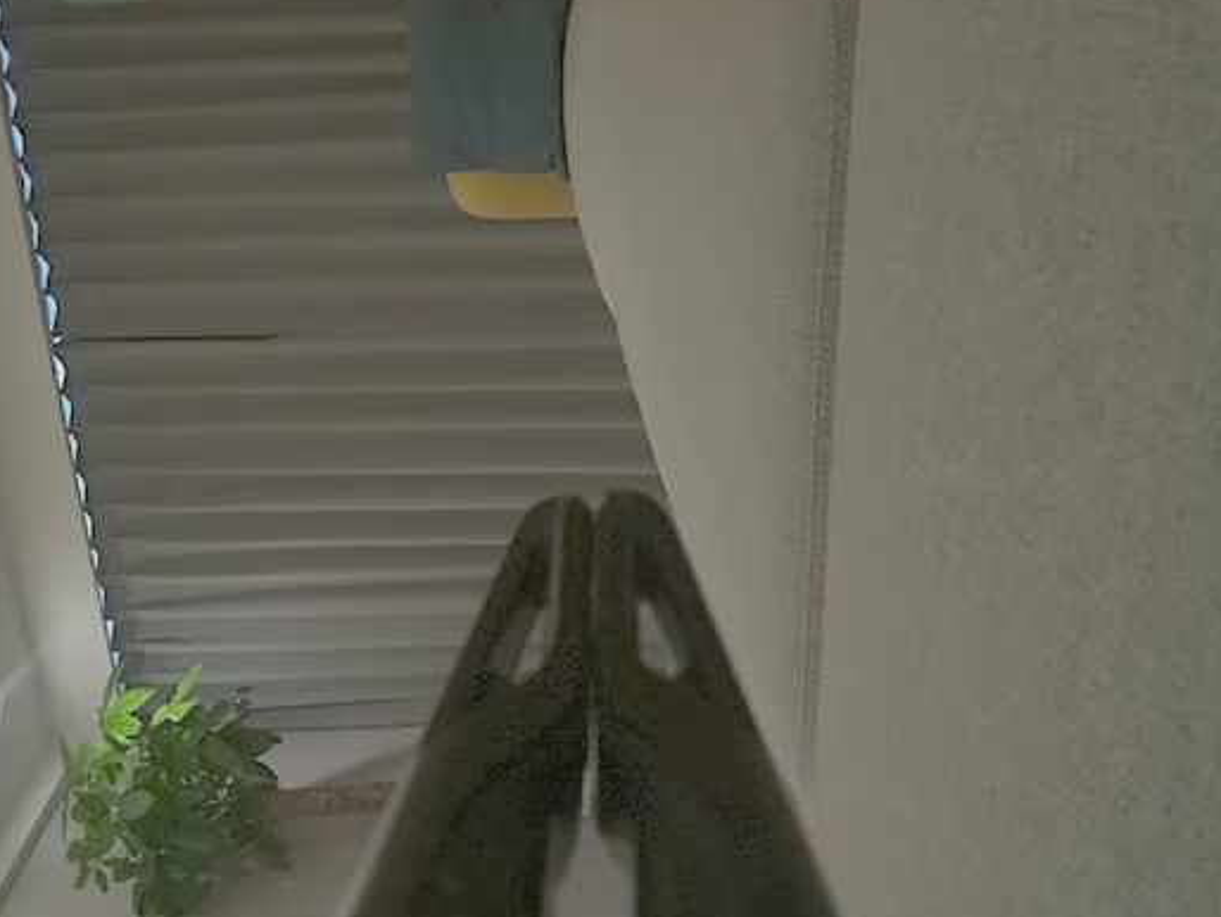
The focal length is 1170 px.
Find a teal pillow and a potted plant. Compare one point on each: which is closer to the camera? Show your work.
Teal pillow: pixel (492, 98), depth ~ 276.3 cm
Potted plant: pixel (174, 835), depth ~ 349.9 cm
Compare the depths: 276.3 < 349.9
Answer: teal pillow
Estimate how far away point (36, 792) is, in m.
4.22
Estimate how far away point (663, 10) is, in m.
1.07
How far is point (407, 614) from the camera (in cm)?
431.6
